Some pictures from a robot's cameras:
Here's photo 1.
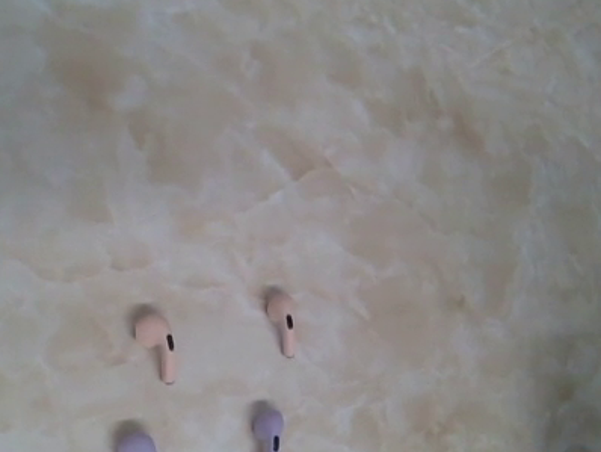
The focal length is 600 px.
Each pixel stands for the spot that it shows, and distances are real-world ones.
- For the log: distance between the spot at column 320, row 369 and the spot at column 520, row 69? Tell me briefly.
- Around 335 mm.
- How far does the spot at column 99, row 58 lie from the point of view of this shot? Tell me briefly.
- Depth: 298 mm.
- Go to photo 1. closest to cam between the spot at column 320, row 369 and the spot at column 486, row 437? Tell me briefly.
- The spot at column 320, row 369, I think.
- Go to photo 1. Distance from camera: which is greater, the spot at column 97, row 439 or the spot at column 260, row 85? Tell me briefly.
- The spot at column 260, row 85, I'd say.
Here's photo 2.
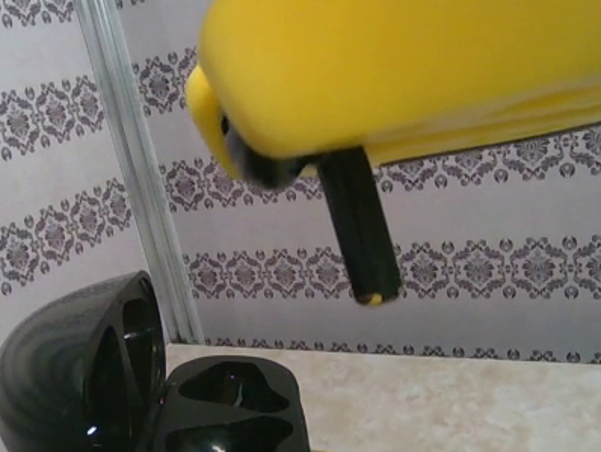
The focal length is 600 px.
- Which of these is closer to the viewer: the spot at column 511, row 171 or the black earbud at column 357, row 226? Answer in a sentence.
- The black earbud at column 357, row 226 is closest.
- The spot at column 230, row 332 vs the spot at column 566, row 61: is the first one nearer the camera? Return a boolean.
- false
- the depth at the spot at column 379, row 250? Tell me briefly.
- Roughly 68 mm.
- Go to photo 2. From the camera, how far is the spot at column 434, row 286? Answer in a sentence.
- The camera is 711 mm from the spot at column 434, row 286.
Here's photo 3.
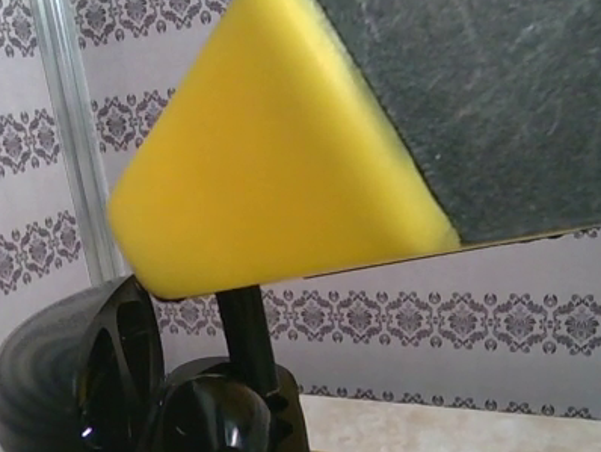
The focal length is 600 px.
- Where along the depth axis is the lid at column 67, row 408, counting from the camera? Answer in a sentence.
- That's 55 mm.
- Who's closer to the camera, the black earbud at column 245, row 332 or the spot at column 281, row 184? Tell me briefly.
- Closer: the spot at column 281, row 184
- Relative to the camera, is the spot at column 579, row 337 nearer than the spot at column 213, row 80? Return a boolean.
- false
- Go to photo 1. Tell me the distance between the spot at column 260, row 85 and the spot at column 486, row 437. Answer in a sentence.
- I get 259 mm.
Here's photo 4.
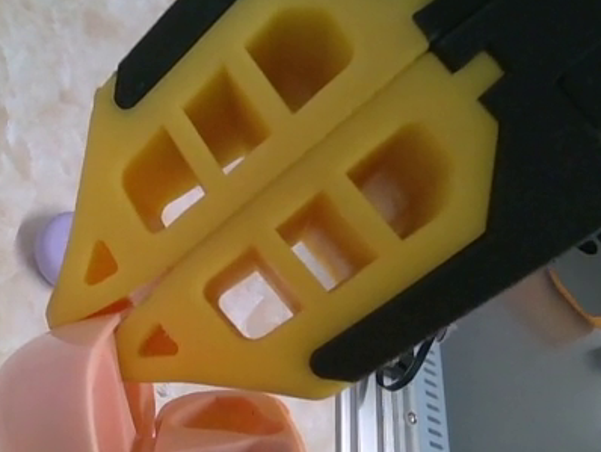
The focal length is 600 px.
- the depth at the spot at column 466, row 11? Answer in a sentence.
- I'd estimate 68 mm.
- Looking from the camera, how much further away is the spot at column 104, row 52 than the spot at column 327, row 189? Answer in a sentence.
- I'd say 360 mm.
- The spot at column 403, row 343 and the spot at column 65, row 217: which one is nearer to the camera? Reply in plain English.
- The spot at column 403, row 343, by the look of it.
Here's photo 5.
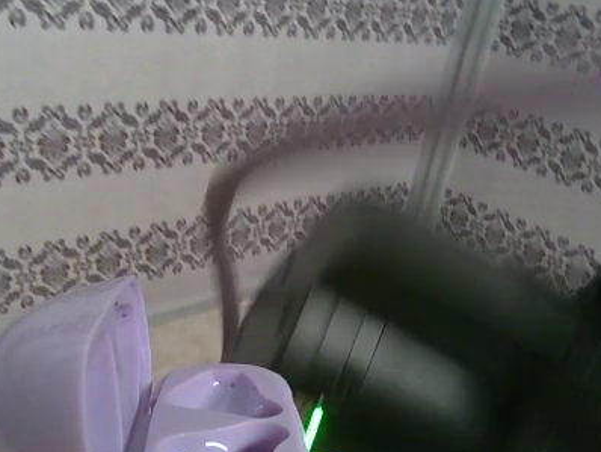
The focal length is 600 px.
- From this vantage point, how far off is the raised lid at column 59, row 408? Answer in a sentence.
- It's 52 mm away.
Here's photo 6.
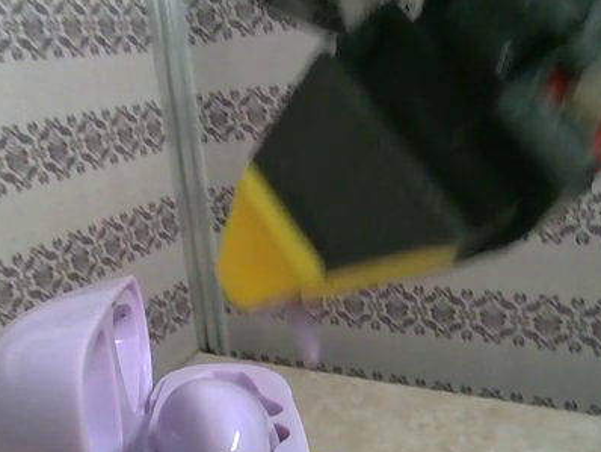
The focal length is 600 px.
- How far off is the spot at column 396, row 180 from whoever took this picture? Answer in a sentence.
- I'd estimate 141 mm.
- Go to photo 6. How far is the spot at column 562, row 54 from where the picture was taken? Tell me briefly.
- 122 mm.
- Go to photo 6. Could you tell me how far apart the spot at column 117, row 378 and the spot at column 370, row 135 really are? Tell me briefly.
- roughly 95 mm
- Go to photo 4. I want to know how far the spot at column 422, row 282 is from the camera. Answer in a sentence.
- The camera is 69 mm from the spot at column 422, row 282.
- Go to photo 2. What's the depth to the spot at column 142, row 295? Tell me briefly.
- 88 mm.
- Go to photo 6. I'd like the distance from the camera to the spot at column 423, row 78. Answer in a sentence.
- It's 149 mm away.
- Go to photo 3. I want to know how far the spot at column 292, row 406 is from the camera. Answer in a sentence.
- The depth is 84 mm.
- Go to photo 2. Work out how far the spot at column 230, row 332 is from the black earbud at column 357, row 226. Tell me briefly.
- approx 803 mm
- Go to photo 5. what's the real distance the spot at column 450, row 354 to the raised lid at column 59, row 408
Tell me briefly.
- ~93 mm
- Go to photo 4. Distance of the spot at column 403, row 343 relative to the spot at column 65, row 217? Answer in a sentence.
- I get 296 mm.
